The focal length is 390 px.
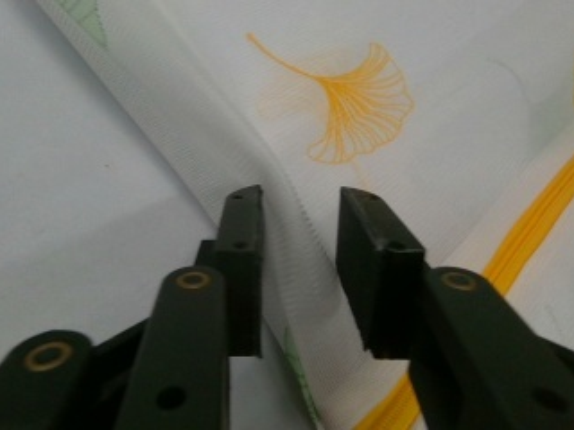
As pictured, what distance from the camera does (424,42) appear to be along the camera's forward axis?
15.9cm

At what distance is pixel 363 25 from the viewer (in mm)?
149

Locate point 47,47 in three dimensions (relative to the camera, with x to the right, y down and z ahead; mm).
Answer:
(-66, -46, 102)

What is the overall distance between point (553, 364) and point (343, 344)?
0.180 ft

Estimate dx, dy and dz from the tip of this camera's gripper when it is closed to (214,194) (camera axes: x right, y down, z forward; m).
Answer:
(-0.021, -0.007, -0.012)

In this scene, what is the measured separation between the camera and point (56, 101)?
4.22 inches

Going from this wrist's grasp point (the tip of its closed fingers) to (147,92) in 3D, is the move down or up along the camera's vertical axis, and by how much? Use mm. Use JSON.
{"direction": "up", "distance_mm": 34}

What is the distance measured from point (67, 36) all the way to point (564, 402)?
0.123 meters

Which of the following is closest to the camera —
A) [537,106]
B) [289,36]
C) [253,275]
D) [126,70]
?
[253,275]

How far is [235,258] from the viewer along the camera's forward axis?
0.074 meters

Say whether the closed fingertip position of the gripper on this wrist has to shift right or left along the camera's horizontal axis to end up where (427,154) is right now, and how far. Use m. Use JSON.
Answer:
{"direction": "right", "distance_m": 0.049}

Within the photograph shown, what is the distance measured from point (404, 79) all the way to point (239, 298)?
0.115 metres

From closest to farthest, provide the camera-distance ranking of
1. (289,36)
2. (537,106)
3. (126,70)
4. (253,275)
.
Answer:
1. (253,275)
2. (126,70)
3. (289,36)
4. (537,106)

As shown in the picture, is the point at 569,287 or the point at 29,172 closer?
the point at 29,172

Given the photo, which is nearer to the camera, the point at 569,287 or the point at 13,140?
the point at 13,140

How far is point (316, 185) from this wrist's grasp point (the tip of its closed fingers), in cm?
1.5

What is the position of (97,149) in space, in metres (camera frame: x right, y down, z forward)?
(-0.054, -0.019, 0.108)

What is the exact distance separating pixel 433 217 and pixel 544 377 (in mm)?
93

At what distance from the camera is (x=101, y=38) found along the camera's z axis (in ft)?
0.321

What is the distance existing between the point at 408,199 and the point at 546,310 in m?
0.066

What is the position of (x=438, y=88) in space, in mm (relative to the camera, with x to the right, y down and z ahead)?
(59, -50, 156)

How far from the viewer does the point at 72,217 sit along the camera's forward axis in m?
0.102

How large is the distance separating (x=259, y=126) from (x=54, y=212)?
66 millimetres

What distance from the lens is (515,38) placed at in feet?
0.588

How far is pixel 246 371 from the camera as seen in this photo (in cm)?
9.5

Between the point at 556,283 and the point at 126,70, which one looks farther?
the point at 556,283

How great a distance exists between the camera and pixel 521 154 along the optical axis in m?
0.162
